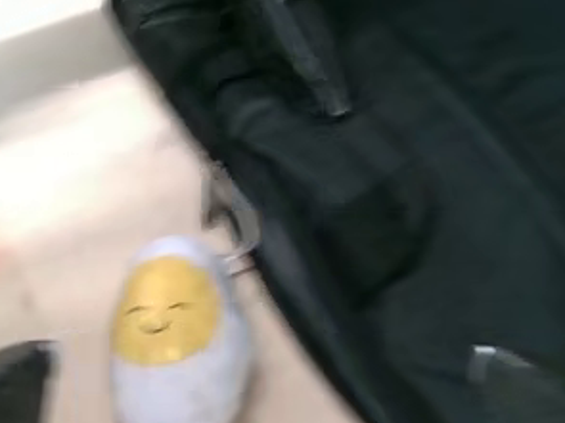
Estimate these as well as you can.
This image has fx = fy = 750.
### Which is at a greater distance from the camera, the surface at [115, 393] or the surface at [131, 245]?
The surface at [131, 245].

### Which is at a greater distance from the camera, the surface at [502, 177] or the surface at [481, 54]?
The surface at [481, 54].

### is the surface at [437, 182] closer than 51 cm to the camera
Yep.

### From the viewpoint of this shot, is the surface at [316, 66] under 50 cm away?
Yep.

